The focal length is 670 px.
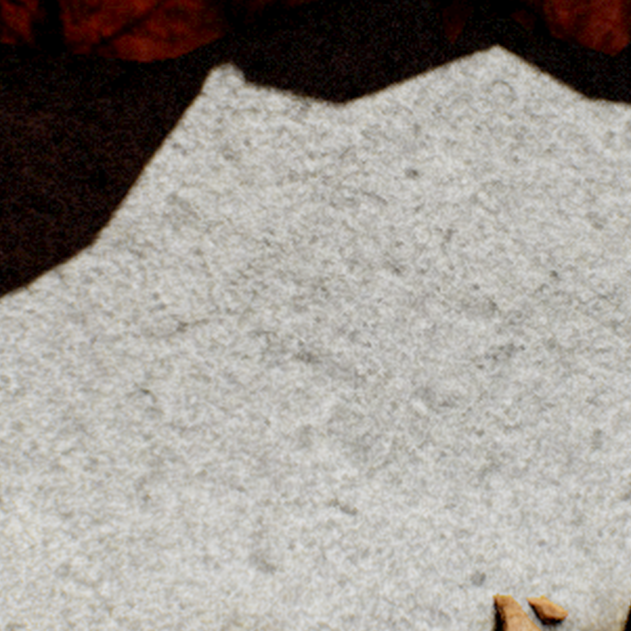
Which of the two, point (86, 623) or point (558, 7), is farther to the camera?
point (558, 7)

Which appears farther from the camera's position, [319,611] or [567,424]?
[567,424]

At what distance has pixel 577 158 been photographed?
349 inches

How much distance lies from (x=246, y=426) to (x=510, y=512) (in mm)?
3127

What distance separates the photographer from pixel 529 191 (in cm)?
856

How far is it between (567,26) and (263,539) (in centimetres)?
791

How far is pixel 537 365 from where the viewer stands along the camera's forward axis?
8066 mm

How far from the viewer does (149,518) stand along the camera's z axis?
6.89 m

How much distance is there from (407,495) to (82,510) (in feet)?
10.7

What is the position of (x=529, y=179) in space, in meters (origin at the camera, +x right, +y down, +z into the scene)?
(2.88, -1.82, 8.59)

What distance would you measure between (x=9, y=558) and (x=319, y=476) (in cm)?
293

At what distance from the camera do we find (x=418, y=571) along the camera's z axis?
702 centimetres

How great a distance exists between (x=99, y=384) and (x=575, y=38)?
25.6 feet

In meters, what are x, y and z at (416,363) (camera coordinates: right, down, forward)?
(1.22, 0.56, 7.77)

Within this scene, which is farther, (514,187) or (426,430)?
(514,187)

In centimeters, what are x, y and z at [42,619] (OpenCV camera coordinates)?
(-237, 271, 644)

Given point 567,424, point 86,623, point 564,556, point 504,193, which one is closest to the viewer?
point 86,623

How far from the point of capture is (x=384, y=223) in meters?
8.11

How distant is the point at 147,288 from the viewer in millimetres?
7663

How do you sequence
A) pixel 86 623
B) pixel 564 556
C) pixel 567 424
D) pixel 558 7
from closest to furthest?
1. pixel 86 623
2. pixel 564 556
3. pixel 567 424
4. pixel 558 7

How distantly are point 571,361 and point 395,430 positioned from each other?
2.55 meters

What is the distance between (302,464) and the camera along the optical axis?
285 inches

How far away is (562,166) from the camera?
8.77 m
